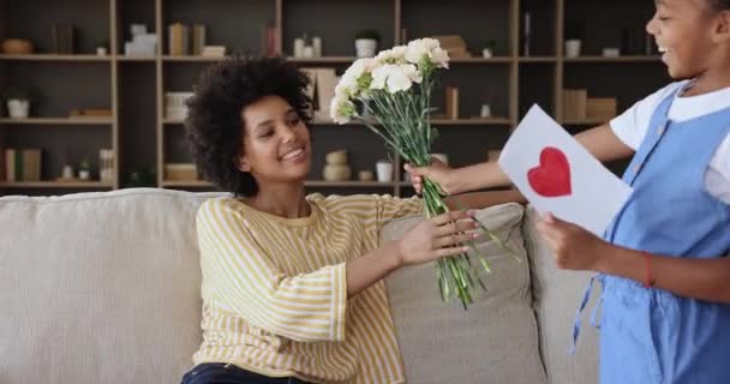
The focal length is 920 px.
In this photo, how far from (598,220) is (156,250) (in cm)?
125

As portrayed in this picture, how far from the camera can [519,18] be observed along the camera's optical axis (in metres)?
5.73

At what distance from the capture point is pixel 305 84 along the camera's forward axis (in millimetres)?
2275

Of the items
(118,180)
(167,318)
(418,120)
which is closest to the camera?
(418,120)

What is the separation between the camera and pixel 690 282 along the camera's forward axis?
1.25 m

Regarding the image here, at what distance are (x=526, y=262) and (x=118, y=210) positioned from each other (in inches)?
40.1

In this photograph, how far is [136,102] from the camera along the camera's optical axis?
6.07 metres

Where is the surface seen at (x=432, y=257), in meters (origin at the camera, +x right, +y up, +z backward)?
(0.13, -0.12, -1.73)

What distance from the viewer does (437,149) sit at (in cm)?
612

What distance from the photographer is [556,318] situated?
2236mm

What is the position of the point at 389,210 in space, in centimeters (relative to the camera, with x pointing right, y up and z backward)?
(6, -5, -225)

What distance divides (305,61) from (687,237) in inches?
183

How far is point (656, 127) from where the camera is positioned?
4.47 feet

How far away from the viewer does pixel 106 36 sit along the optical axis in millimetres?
6062

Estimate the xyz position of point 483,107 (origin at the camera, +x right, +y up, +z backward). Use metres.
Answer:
(0.76, 0.54, -5.91)

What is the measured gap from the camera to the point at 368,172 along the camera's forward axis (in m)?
5.90

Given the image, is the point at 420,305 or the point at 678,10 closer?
the point at 678,10

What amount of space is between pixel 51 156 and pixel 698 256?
5450 mm

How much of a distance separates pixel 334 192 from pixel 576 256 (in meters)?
4.90

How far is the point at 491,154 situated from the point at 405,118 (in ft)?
13.7

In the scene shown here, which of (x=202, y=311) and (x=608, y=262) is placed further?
(x=202, y=311)

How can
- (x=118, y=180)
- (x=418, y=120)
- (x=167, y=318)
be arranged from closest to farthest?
1. (x=418, y=120)
2. (x=167, y=318)
3. (x=118, y=180)

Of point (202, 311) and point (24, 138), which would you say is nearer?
point (202, 311)
